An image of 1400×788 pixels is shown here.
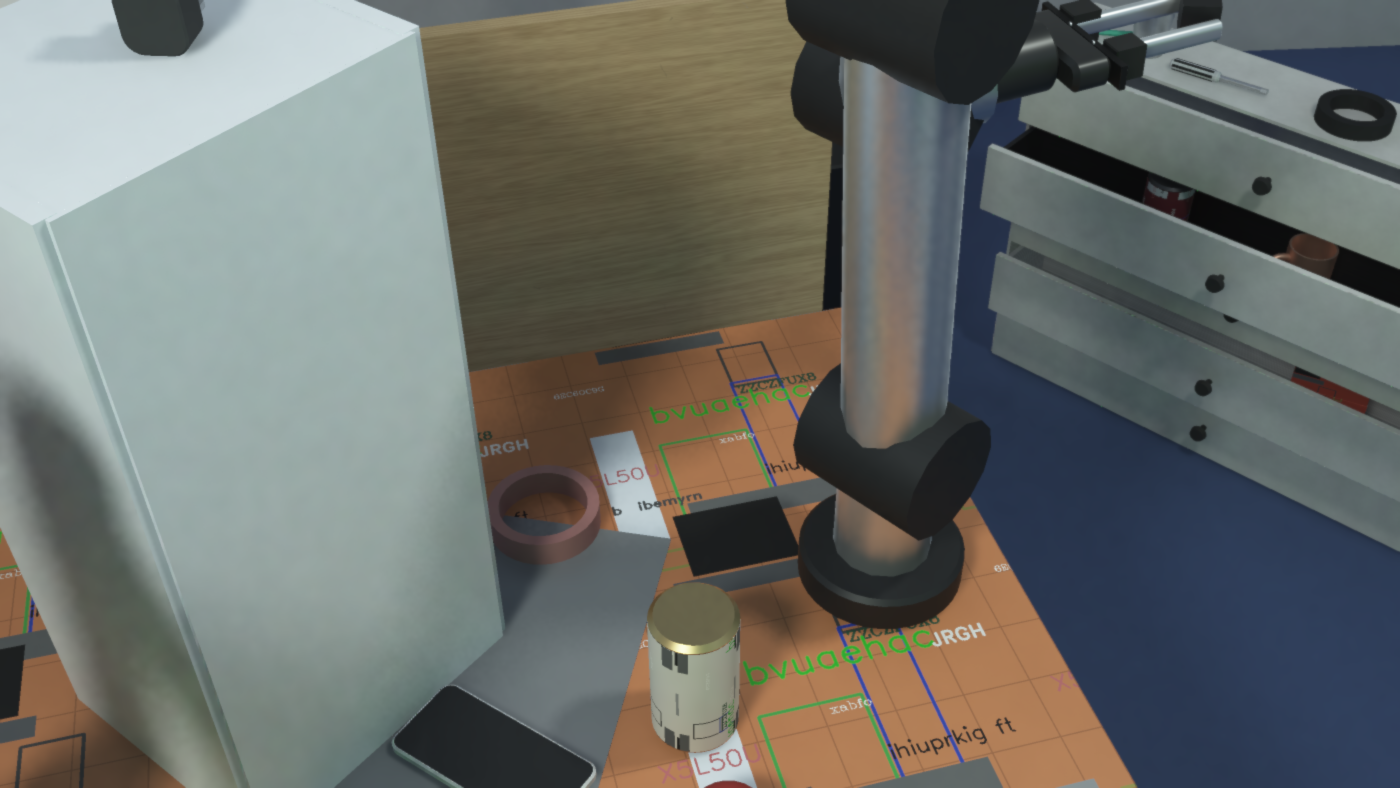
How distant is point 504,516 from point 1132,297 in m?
1.658

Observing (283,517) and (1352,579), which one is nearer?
(283,517)

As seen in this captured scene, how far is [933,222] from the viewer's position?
3.114 ft

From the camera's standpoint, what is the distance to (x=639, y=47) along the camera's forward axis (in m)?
1.410

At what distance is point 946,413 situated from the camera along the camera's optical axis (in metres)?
1.095

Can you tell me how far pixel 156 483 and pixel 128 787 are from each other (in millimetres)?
373

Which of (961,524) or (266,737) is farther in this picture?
(961,524)

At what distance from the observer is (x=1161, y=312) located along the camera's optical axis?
259.7 cm

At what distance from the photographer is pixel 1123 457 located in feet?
8.335

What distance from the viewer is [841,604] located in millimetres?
1178

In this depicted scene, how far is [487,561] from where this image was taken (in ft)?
3.677

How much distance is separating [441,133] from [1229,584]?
1.512 m

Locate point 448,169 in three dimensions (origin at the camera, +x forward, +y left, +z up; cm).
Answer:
(144.0, 24.5, 21.9)

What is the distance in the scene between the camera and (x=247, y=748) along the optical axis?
0.977m

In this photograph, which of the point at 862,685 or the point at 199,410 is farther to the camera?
the point at 862,685

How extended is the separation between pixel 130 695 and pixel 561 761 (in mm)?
307

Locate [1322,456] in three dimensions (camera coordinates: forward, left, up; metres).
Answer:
(2.319, -0.977, -0.098)
